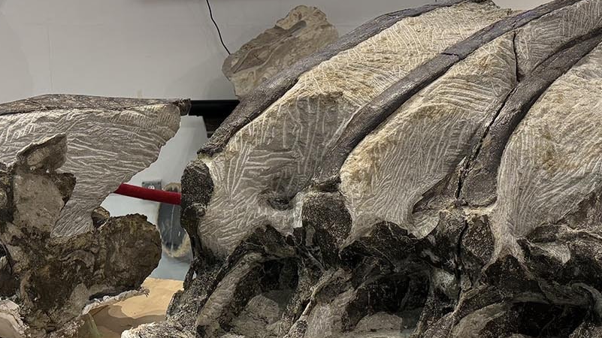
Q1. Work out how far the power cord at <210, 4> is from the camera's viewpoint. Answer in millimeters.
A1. roughly 4006 mm

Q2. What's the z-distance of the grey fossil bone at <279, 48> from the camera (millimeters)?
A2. roughly 3912 mm

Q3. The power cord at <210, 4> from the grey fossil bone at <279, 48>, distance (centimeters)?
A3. roughly 35.6 cm

